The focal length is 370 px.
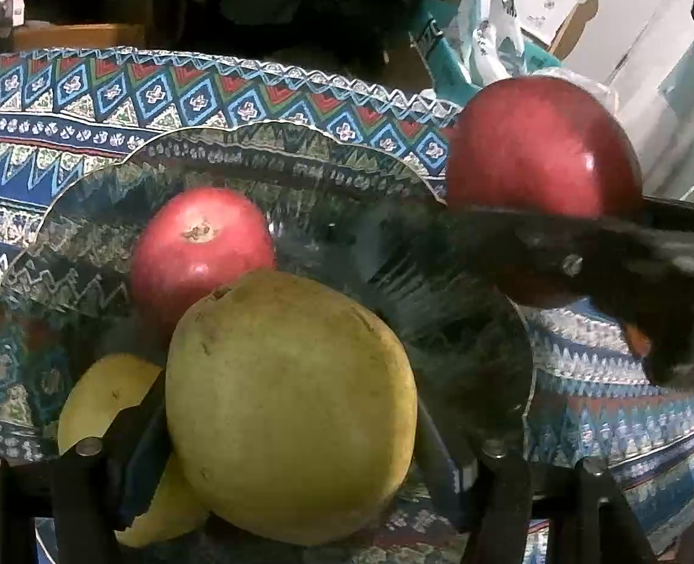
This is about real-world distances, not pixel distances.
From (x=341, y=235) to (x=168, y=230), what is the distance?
0.332 feet

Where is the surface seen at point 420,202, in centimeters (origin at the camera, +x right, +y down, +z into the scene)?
(4.0, -4.2, 19.4)

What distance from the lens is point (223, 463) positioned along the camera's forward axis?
6.7 centimetres

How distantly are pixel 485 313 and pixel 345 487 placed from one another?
0.13 m

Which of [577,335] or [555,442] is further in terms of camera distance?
[577,335]

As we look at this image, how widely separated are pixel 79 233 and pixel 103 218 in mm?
18

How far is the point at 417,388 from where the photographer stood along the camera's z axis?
96mm

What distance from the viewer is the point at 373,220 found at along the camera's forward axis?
204mm

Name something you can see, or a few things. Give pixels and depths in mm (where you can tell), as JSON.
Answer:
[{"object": "glass plate", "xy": [99, 206]}, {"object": "yellow fruit", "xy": [99, 399], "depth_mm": 102}, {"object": "yellow-green pear", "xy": [292, 411], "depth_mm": 70}, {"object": "small red apple", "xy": [200, 248], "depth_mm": 137}]

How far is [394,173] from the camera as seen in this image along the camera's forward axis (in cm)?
19.5

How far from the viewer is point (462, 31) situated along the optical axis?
0.44m

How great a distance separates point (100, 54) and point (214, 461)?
0.31m

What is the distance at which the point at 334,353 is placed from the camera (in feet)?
0.25

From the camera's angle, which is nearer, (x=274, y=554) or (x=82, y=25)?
(x=274, y=554)

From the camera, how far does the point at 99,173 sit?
0.15m

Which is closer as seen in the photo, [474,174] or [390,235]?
[474,174]

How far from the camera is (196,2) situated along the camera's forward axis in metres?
0.39

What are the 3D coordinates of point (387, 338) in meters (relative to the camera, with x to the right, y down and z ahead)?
(0.010, 0.014, 0.089)
